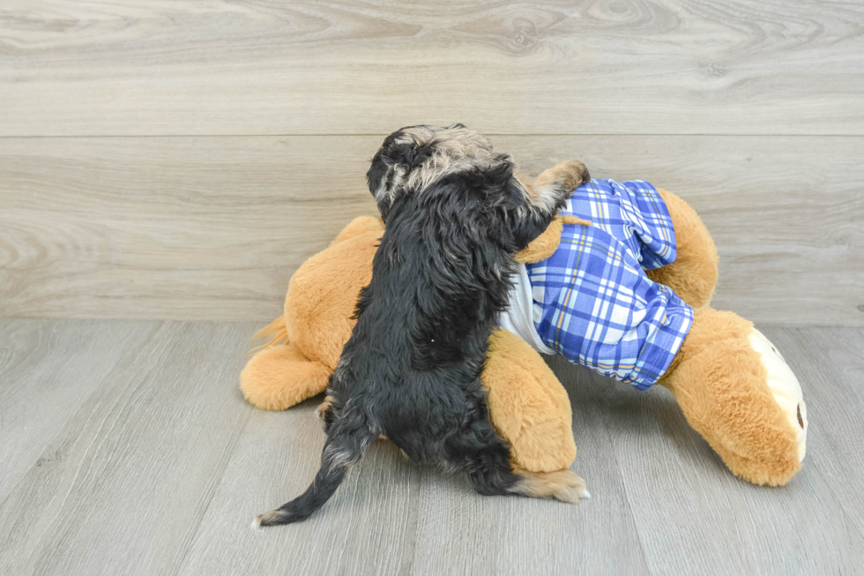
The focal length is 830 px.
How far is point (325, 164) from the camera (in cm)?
82.7
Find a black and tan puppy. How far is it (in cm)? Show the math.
Position in the image: (433, 315)
Endpoints: (412, 456), (465, 128)
Size in the image = sqrt((465 - 412)**2 + (456 - 128)**2) = 332 px
Real size ~ 24.6 cm
Depth = focal length * real size / size in the image = 830 * 24.6 / 332 = 61.5 cm
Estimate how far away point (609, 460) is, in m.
0.685
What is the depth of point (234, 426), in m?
0.746
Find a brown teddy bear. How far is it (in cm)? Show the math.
Position in the image: (518, 374)
Endpoints: (263, 330), (800, 392)
Size in the image = sqrt((800 - 263)**2 + (392 - 330)**2) = 541 px
Real size ~ 42.3 cm
Depth = focal length * real size / size in the image = 830 * 42.3 / 541 = 64.9 cm
